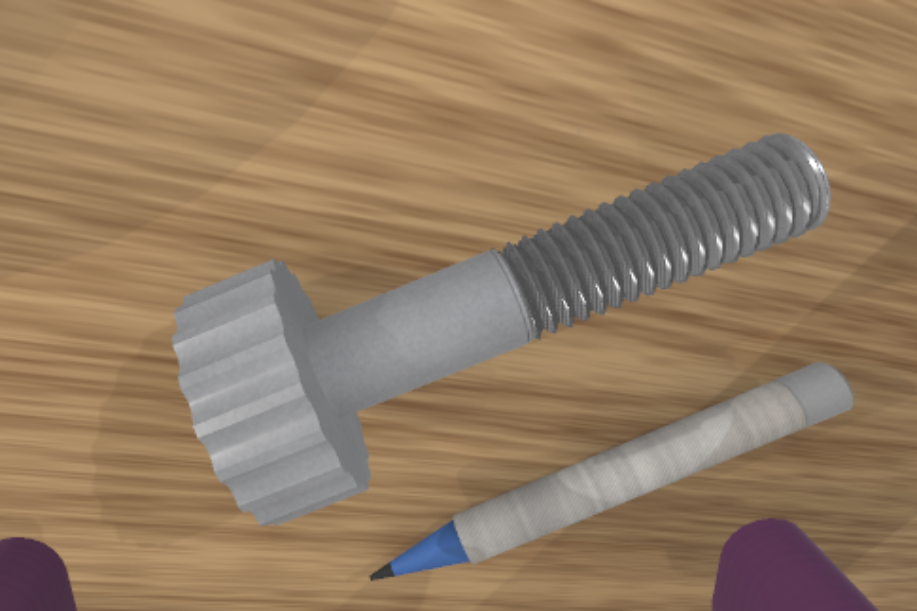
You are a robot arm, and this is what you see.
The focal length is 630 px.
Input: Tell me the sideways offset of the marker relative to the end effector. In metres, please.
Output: It's 0.054 metres to the right.
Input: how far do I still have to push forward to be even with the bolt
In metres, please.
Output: 0.011 metres.
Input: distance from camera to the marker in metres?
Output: Its depth is about 0.137 metres.
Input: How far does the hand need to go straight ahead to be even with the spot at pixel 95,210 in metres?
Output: About 0.026 metres.
